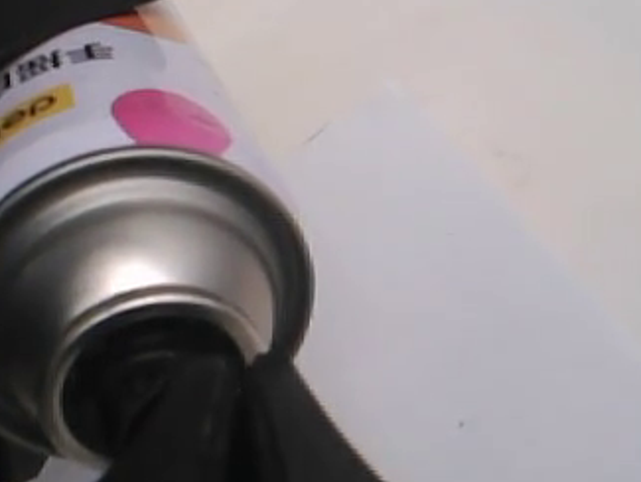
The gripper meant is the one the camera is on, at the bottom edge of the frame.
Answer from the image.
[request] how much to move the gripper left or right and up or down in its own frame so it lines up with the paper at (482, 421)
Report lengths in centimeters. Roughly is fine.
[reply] Right 7 cm, down 8 cm
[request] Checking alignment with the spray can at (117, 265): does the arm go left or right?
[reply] Left
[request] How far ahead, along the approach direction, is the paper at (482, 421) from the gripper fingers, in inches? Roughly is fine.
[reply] ~5 in
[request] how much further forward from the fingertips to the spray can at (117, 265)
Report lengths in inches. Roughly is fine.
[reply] ~1 in
